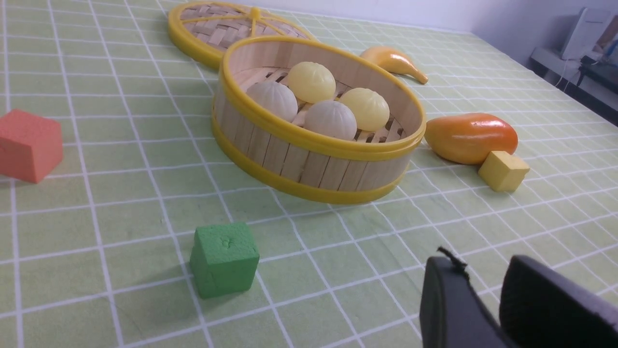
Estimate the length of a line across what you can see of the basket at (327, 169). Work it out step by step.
Real size ≈ 19.2 cm
Edge pixels: (217, 87), (410, 155)
Size in pixels = √((410 - 217)² + (155 - 87)²) = 205 px
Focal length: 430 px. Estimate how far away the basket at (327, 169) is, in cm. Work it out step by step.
Distance from the camera = focal length × real size / size in pixels = 430 × 19.2 / 205 = 40.3 cm
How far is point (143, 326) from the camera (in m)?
0.261
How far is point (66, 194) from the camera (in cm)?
32.0
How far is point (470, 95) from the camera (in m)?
0.752
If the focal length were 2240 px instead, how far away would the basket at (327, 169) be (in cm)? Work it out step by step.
Distance from the camera = focal length × real size / size in pixels = 2240 × 19.2 / 205 = 209.8 cm
